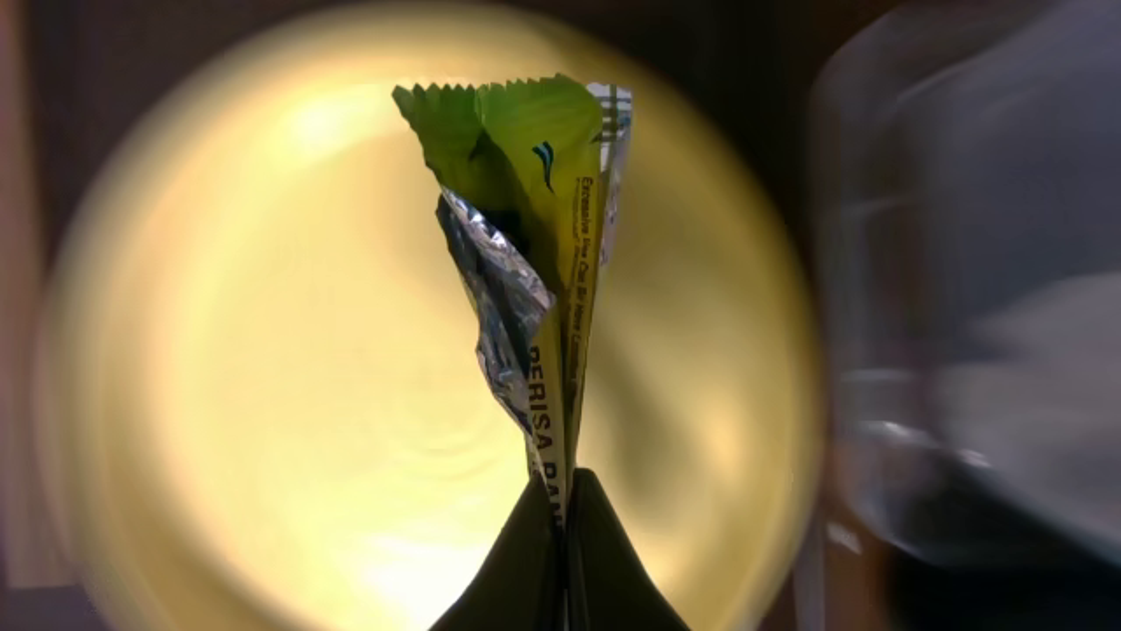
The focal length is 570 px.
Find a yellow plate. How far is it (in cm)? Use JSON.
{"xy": [282, 440], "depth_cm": 15.9}
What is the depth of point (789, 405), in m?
0.146
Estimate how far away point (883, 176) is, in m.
0.150
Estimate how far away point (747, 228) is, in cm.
15.0
